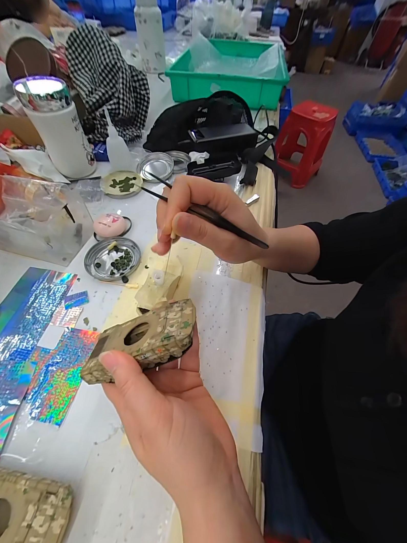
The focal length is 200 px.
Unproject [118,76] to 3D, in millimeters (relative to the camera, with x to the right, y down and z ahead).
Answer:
(-186, -429, 449)

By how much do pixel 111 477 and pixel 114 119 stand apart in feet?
2.02

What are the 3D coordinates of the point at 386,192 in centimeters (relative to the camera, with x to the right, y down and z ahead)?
(152.6, -65.8, 170.7)

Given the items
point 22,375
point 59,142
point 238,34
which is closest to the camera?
point 22,375

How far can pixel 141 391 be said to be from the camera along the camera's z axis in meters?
0.13

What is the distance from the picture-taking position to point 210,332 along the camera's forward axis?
26.0 centimetres

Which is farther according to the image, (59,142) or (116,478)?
(59,142)

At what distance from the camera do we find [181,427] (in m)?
0.13

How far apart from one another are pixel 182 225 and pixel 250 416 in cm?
20.5

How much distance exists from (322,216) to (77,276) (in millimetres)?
2184

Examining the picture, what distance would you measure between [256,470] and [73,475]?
0.553 feet

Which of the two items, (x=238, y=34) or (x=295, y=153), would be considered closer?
(x=238, y=34)

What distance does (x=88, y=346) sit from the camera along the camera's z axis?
24.3 centimetres

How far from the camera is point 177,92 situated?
0.67 m

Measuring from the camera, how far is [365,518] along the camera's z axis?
167 mm

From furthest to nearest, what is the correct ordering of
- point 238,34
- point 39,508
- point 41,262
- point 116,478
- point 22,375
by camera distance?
point 238,34
point 41,262
point 22,375
point 116,478
point 39,508

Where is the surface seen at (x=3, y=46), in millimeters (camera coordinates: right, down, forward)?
(-517, -582, 528)

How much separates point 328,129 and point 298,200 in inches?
20.96

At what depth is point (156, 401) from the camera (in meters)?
0.13

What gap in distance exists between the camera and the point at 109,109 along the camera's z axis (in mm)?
442

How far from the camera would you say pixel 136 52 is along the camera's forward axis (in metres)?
0.89

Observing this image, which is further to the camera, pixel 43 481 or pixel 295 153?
pixel 295 153

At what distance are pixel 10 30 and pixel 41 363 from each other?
0.84m
